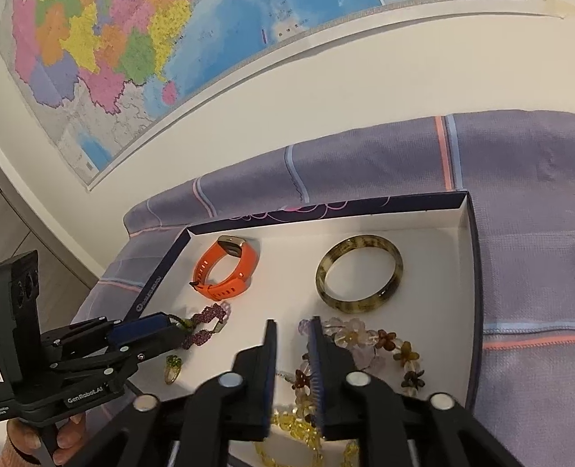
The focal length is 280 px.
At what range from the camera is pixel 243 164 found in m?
0.344

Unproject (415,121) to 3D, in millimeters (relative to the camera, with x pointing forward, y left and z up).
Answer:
(222, -117, 107)

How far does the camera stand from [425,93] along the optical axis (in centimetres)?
20.6

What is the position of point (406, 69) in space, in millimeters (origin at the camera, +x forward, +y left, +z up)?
(198, -104, 149)

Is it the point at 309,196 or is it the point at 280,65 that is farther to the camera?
the point at 309,196

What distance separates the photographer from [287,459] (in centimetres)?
11.2

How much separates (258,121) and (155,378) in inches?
11.45

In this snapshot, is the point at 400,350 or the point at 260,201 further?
the point at 260,201

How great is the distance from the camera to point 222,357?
0.189 metres

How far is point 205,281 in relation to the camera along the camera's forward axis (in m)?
0.263

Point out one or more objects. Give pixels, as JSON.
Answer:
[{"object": "map", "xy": [154, 39]}, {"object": "cloth", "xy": [559, 264]}, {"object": "small green-stone ring", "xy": [172, 370]}, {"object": "flower-bead bracelet", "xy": [379, 343]}, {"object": "orange watch", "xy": [223, 271]}, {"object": "mottled bangle", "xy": [361, 280]}]

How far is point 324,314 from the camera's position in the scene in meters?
0.175

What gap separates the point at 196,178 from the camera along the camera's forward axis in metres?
0.403

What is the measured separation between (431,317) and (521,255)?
7.6 centimetres

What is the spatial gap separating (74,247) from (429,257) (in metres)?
1.526

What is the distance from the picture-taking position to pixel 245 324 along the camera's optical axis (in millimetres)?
202

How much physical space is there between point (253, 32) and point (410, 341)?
29.3cm
